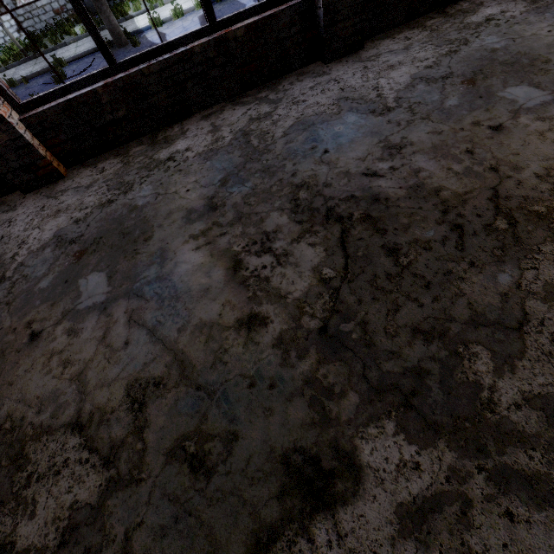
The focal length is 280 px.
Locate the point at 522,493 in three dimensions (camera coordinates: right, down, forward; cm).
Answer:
(112, 99, 126)

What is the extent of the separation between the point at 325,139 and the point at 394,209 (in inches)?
48.7

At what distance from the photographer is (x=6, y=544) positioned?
1.59 m

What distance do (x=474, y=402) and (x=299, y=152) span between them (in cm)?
261

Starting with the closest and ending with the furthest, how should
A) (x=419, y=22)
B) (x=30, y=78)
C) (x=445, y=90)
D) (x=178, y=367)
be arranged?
(x=178, y=367) → (x=445, y=90) → (x=419, y=22) → (x=30, y=78)

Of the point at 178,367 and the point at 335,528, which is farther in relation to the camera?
the point at 178,367

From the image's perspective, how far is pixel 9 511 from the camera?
1.69 meters

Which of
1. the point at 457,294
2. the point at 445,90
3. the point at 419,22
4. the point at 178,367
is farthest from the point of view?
the point at 419,22

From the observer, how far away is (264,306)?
2.06m

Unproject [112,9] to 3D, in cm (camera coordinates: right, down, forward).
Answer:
(-853, -1385, 1432)

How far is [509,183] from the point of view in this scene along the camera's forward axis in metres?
2.18

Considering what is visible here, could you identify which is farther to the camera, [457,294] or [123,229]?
[123,229]

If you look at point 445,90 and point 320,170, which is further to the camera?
point 445,90

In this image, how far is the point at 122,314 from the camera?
230cm

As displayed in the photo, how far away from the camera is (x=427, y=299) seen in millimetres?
1829

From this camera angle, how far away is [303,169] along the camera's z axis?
280cm

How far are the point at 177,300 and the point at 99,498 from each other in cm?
129

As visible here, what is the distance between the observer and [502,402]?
1.46 metres

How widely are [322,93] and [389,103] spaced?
886 millimetres

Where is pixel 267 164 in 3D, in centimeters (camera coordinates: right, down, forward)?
(-11, -121, 297)

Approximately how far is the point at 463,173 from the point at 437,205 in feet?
1.42

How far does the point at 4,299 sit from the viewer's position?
8.91 feet

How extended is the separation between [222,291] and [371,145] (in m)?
2.06
